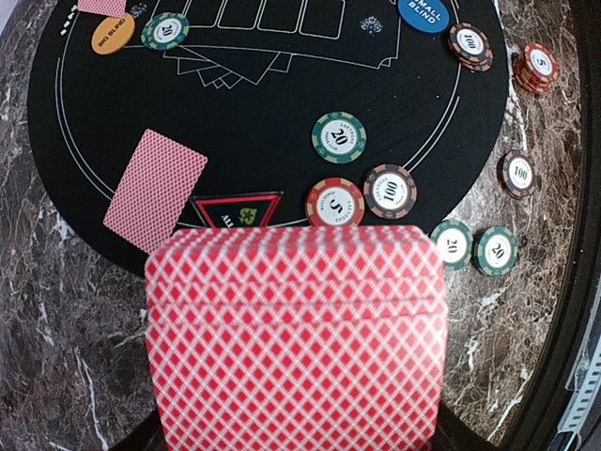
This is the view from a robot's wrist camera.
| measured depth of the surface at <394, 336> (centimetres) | 6 |
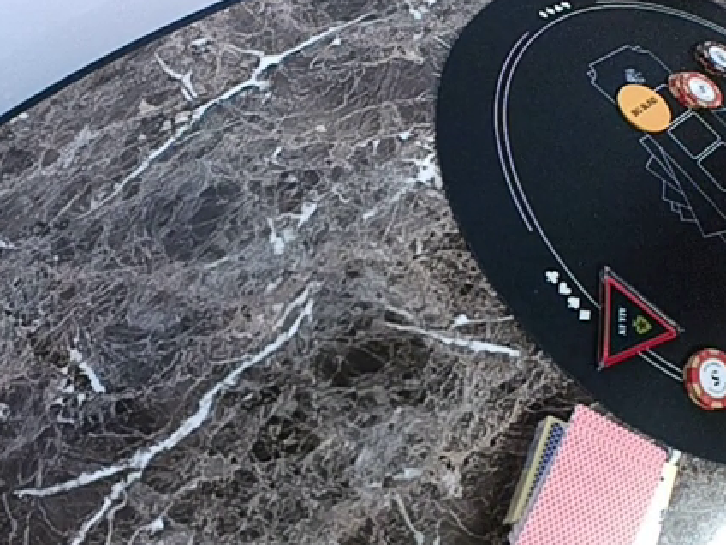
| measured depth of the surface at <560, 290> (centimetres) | 37 |
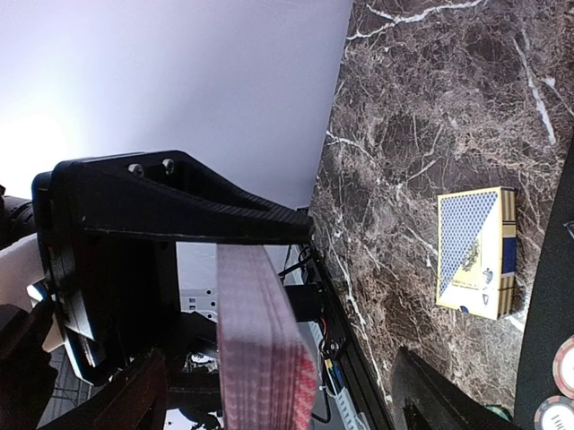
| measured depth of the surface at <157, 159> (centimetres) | 11 |
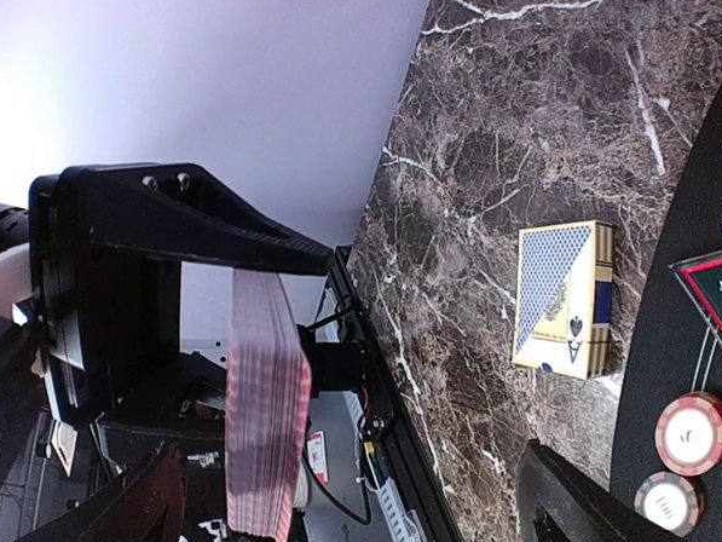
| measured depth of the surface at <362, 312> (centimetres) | 56 |
